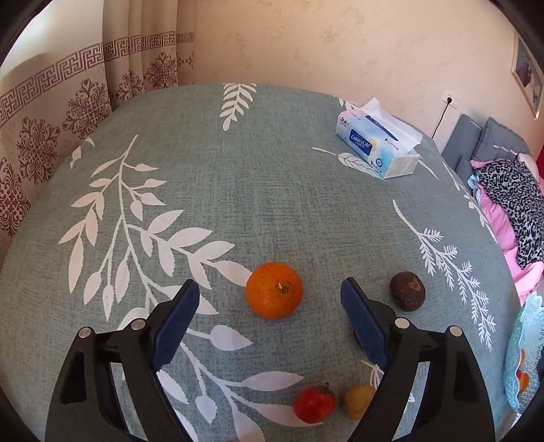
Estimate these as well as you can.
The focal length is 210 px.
What's the camera's distance to the point at (191, 325)? Reply in plain English.
=> The point at (191, 325) has a depth from the camera of 0.130 m.
What's the camera's distance to the point at (267, 219)? Reply in plain English.
=> The point at (267, 219) has a depth from the camera of 0.194 m.
What's the camera's distance to the point at (355, 388)? Reply in plain English.
=> The point at (355, 388) has a depth from the camera of 0.103 m.
What's the camera's distance to the point at (420, 111)? Reply in plain English.
=> The point at (420, 111) has a depth from the camera of 0.907 m.
What's the camera's distance to the point at (227, 47)? Reply in plain English.
=> The point at (227, 47) has a depth from the camera of 0.691 m.
What's the camera's distance to the point at (351, 52)? Reply in plain English.
=> The point at (351, 52) has a depth from the camera of 0.705 m.
